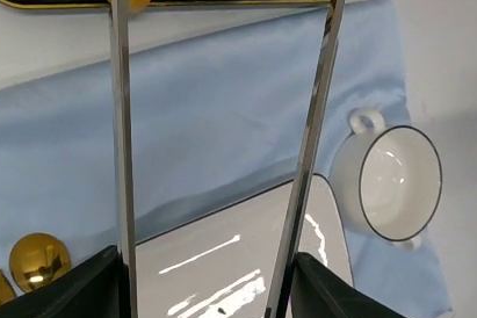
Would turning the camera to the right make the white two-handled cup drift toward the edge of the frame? no
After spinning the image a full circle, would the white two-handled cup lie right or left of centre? right
